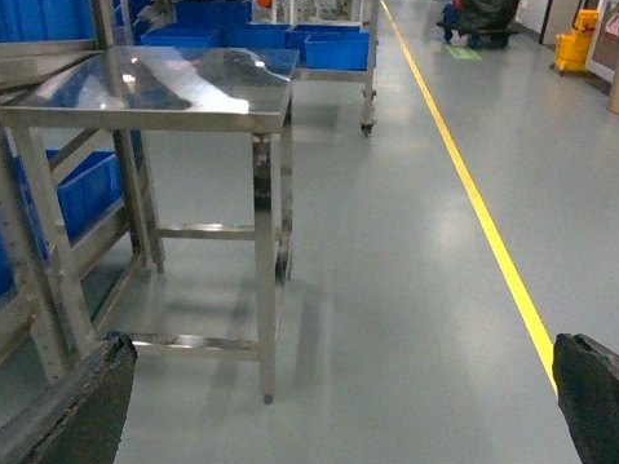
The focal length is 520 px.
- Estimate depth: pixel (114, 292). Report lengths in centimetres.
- 163.0 centimetres
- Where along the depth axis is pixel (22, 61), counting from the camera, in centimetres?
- 106.7 centimetres
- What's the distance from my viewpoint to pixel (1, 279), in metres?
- 1.170 metres
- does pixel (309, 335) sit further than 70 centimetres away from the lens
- yes
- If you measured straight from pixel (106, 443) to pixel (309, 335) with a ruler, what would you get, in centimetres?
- 153.9 centimetres
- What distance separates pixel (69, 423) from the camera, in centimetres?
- 7.3 centimetres
